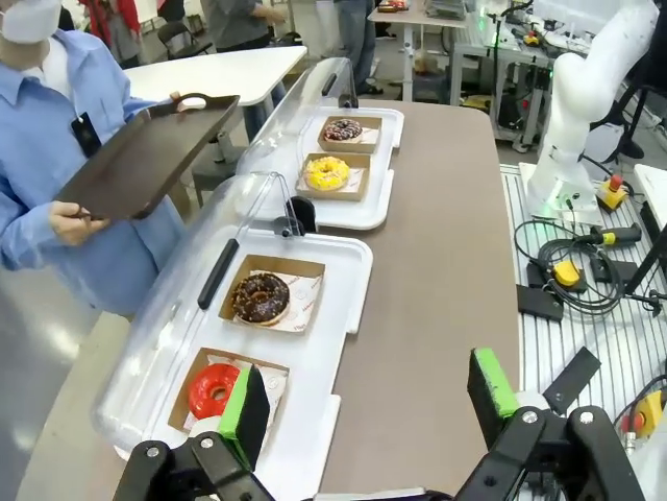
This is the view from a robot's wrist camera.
Q: Looking at the chocolate donut located at (261,300), how wide is it?
A: about 9.1 cm
Q: Which object lies further away from the lens, the chocolate donut located at (261,300) or the shallow brown box located at (179,414)?
A: the chocolate donut
Q: Who's closer to the camera, the red-glazed donut located at (212,386) or the cardboard box located at (352,192)?
A: the red-glazed donut
